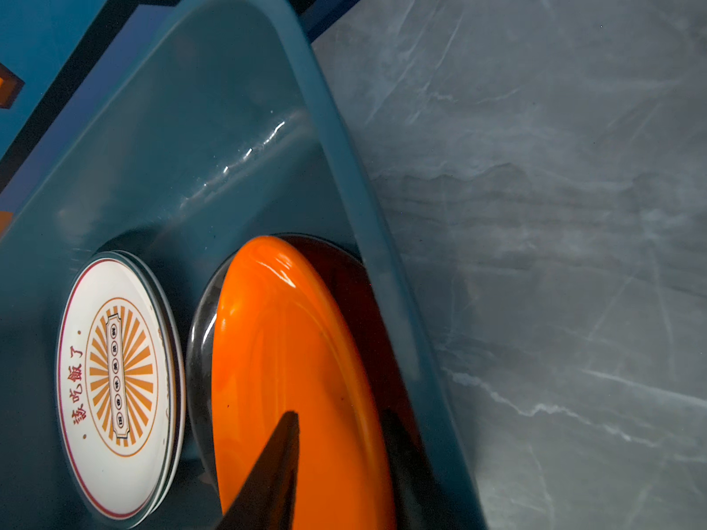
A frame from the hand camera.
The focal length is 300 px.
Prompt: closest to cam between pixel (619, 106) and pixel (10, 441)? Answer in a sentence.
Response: Pixel (619, 106) sits closer.

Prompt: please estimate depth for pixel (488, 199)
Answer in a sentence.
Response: It's about 133 mm away.

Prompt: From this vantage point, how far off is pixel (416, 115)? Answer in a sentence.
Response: That's 147 mm.

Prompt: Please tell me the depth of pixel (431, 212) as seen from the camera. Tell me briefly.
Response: 143 mm or so.

